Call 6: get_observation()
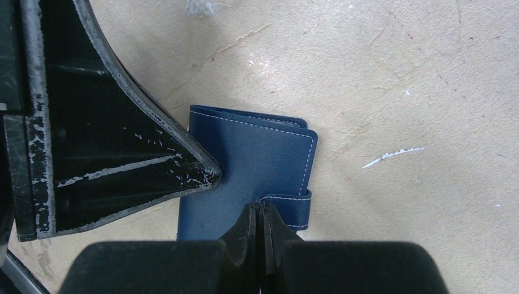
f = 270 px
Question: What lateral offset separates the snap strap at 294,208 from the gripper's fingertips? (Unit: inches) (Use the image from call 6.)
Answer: 0.8 inches right

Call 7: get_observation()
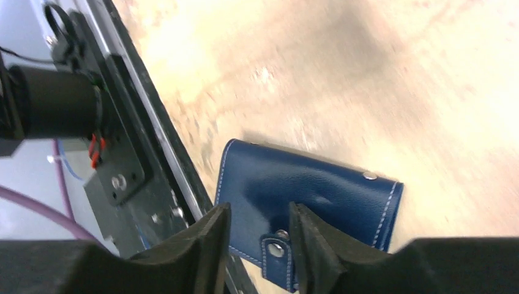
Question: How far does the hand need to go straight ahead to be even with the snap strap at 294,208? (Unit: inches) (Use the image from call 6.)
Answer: 0.3 inches

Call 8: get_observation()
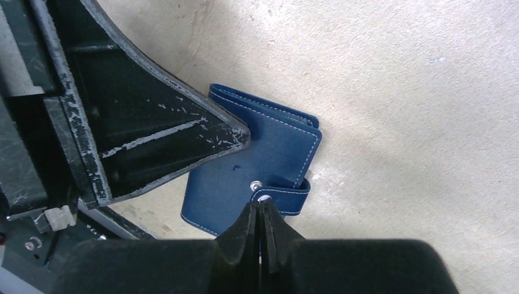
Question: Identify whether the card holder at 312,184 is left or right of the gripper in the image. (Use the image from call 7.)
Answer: right

